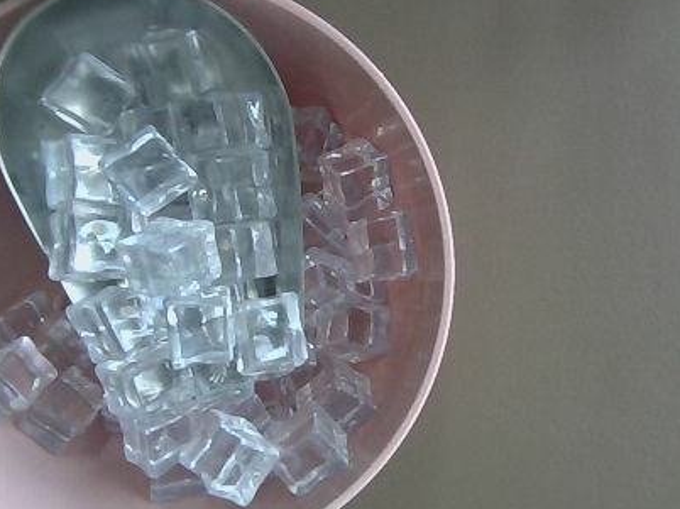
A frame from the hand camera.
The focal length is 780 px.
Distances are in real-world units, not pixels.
What is the distance between pixel (x=537, y=291) and pixel (x=191, y=251), measured point to point? No need to be exact. Answer in a sentence.
They're about 16 cm apart.
What distance separates pixel (x=139, y=310) from the camera? No need to be exact. Answer in a sentence.
It's 26 cm away.
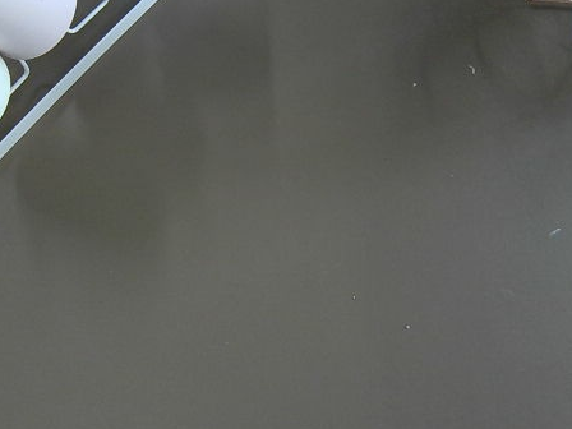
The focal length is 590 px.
What is the distance between pixel (x=443, y=414) and pixel (x=374, y=180), measured point to point? No need to be exact. Answer in a sentence.
They're about 17 cm apart.
What distance separates pixel (x=38, y=135) from the camera? No need to be exact. Answer in a sentence.
It's 46 cm away.
